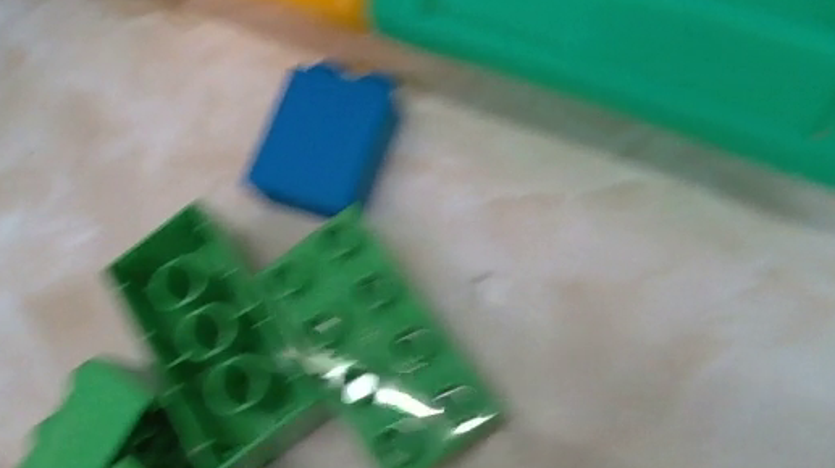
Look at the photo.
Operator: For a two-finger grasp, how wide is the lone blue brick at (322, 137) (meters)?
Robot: 0.03 m
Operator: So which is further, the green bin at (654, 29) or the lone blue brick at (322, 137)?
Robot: the lone blue brick
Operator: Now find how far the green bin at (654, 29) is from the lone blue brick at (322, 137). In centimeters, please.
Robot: 9 cm
